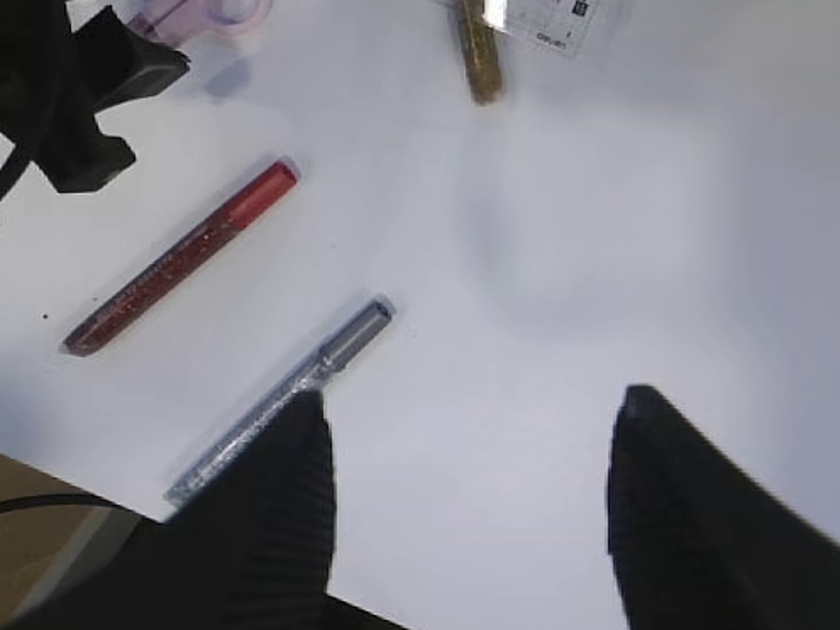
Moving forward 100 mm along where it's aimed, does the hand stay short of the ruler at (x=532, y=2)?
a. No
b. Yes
b
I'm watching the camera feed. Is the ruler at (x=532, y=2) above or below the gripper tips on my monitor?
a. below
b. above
b
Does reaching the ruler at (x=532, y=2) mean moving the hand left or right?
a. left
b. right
b
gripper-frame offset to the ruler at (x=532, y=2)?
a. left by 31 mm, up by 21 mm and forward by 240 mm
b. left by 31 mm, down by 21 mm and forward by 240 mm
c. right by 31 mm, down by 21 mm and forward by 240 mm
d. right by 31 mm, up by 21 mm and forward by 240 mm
d
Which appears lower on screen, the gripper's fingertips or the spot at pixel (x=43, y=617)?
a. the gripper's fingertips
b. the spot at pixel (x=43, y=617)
b
